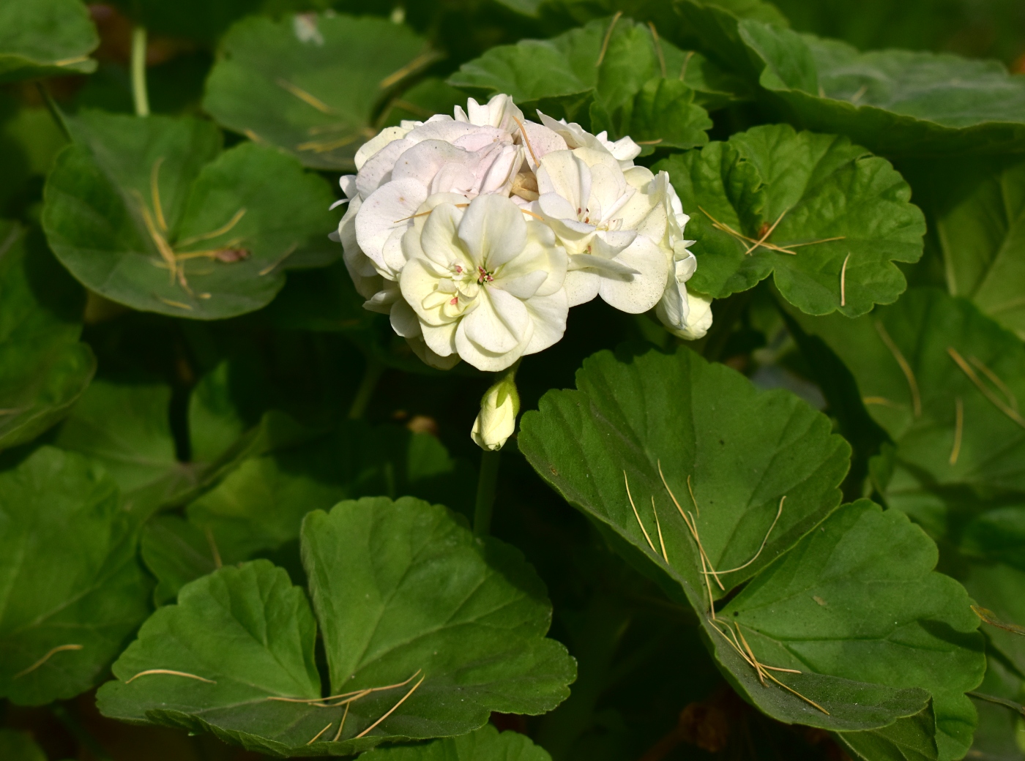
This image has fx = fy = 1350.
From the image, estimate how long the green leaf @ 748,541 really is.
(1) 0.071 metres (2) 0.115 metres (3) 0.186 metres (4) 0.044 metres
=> (2)
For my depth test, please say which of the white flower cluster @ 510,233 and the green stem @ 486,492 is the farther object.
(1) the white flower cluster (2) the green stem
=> (2)
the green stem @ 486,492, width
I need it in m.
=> 0.004 metres
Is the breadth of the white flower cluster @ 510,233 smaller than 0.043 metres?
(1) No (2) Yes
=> (1)
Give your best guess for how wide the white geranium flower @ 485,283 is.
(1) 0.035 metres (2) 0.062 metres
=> (1)
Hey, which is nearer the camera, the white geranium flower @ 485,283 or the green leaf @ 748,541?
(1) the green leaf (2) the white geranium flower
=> (2)
